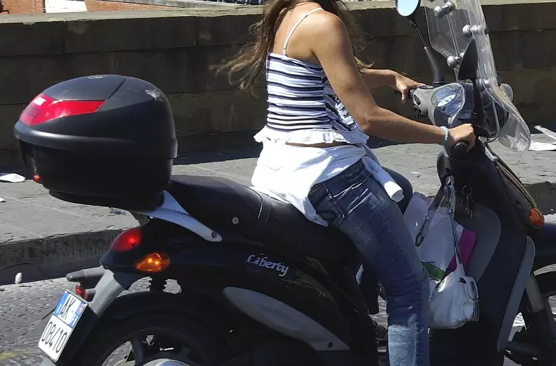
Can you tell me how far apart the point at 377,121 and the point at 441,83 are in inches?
16.8

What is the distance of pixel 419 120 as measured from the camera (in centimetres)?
641

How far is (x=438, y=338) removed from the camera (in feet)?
14.2

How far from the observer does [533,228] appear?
4407 mm

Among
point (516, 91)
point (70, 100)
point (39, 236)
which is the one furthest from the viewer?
point (516, 91)

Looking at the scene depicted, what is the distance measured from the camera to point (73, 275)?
13.6 feet

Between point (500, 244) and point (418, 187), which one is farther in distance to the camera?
point (418, 187)

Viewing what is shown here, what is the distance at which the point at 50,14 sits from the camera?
9.24m

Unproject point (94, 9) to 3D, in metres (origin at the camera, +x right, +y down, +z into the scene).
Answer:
(-4.67, -4.42, 39.98)

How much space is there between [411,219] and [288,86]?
1.75 ft

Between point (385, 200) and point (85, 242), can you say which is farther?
point (85, 242)

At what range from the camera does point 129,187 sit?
3.91 m

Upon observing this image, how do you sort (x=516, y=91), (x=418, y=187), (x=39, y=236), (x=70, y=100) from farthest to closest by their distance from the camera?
(x=516, y=91) → (x=418, y=187) → (x=39, y=236) → (x=70, y=100)

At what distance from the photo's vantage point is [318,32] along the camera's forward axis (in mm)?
3941

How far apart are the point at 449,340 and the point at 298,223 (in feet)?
1.98

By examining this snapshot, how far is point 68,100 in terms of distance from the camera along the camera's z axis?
3.90 meters

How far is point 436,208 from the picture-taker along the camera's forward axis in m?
4.36

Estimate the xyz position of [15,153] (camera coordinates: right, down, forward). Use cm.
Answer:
(-149, -17, 895)

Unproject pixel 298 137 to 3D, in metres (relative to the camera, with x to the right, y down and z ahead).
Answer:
(0.05, -0.12, 4.04)

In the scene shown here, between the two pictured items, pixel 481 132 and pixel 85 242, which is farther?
pixel 85 242

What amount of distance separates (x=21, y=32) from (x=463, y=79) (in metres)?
5.08

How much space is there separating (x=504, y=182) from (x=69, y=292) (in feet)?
4.09

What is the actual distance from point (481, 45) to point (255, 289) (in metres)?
0.93
